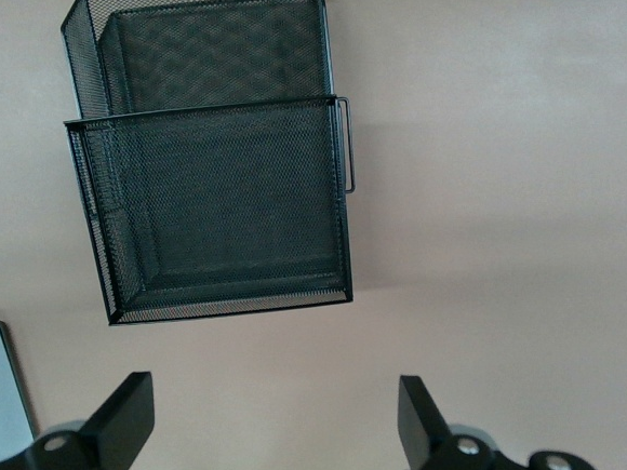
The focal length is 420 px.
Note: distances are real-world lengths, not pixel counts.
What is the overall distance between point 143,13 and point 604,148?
600mm

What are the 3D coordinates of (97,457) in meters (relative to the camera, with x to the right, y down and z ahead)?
(-0.058, 0.060, 0.111)

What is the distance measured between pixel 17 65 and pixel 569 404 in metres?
0.883

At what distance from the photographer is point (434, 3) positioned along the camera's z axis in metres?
0.497

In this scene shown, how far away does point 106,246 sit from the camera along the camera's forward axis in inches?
16.27

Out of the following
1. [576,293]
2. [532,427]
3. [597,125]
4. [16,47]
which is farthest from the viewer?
[532,427]

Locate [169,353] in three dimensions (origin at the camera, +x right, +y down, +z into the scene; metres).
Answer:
(-0.204, 0.168, 0.586)

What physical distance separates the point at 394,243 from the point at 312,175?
0.143 m

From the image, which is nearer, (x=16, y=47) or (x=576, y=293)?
(x=16, y=47)

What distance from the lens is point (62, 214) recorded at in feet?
1.757

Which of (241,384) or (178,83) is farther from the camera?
(241,384)

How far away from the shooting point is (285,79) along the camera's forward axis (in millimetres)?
508

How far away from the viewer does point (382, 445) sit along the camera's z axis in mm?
633

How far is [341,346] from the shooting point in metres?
0.594

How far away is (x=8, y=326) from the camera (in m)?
0.567

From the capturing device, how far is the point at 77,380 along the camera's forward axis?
59.0cm

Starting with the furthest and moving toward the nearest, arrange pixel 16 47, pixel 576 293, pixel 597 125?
pixel 576 293 → pixel 597 125 → pixel 16 47

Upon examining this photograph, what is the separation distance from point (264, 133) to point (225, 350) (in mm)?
304

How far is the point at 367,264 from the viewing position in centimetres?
56.7

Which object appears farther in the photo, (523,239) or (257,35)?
(523,239)

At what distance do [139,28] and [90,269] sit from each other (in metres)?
0.313

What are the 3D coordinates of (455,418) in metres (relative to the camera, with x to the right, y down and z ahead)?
(0.213, 0.276, 0.628)

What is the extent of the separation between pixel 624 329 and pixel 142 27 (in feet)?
2.501
